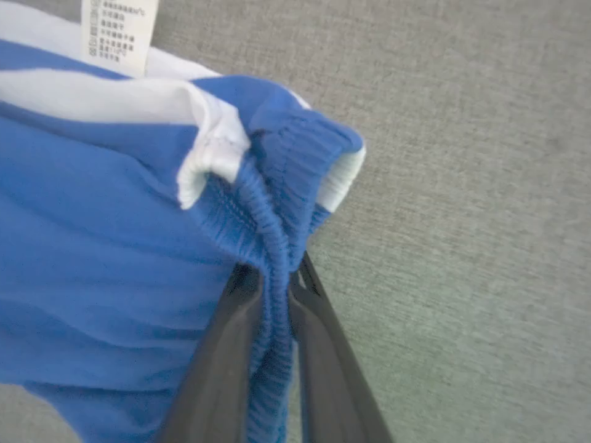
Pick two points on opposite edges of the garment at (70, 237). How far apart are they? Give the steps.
Physical size ≈ 12.0 cm
Opposite edges: (27, 389), (117, 74)
Apparent size = √((117 - 27)² + (389 - 74)²) = 328 px
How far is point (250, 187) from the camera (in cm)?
8.3
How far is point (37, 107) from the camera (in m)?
0.107
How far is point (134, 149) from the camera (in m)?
0.103
